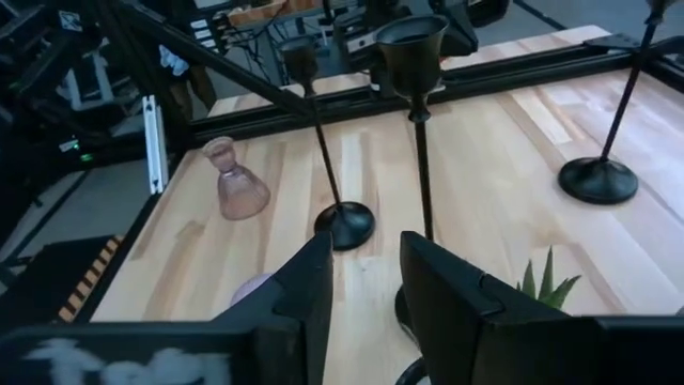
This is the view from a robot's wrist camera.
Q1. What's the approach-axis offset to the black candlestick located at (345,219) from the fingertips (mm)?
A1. Roughly 243 mm.

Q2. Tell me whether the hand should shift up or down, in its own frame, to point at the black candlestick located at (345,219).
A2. Down.

